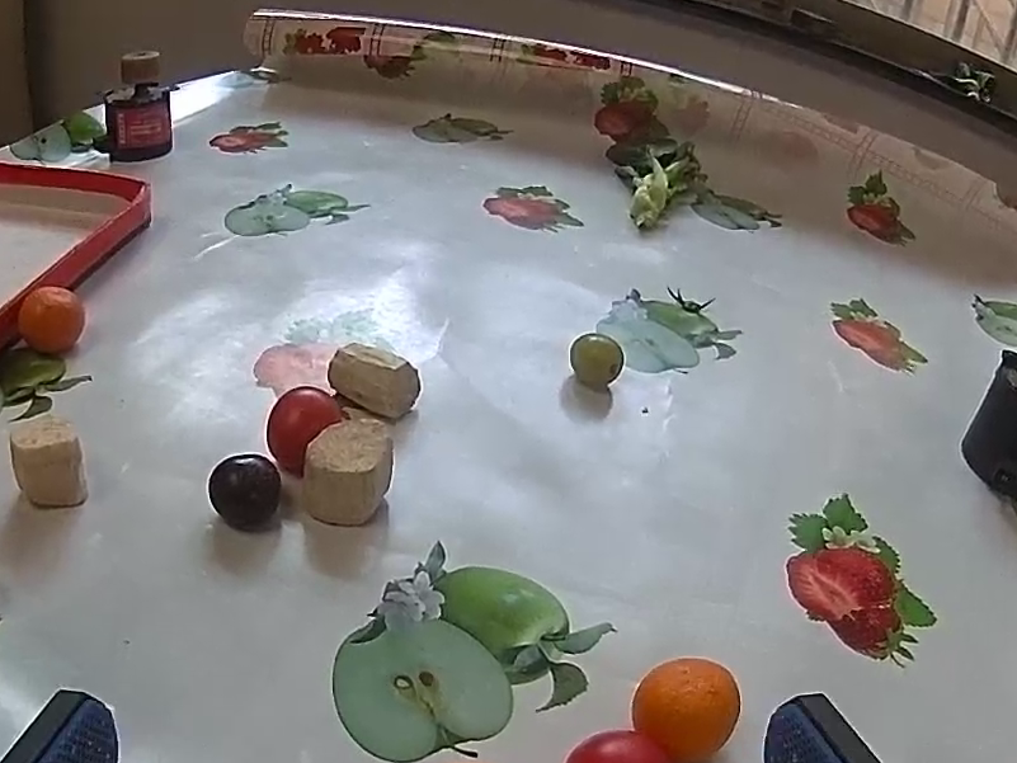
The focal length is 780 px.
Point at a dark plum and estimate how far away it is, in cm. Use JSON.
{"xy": [245, 493], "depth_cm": 28.5}
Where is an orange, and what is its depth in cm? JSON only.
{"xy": [51, 316], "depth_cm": 35.8}
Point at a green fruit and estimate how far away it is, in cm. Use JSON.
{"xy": [598, 358], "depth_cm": 37.8}
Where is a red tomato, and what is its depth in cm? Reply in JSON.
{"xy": [304, 423], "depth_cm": 31.0}
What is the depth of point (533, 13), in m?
1.354
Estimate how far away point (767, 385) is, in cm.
41.0
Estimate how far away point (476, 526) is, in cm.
31.0
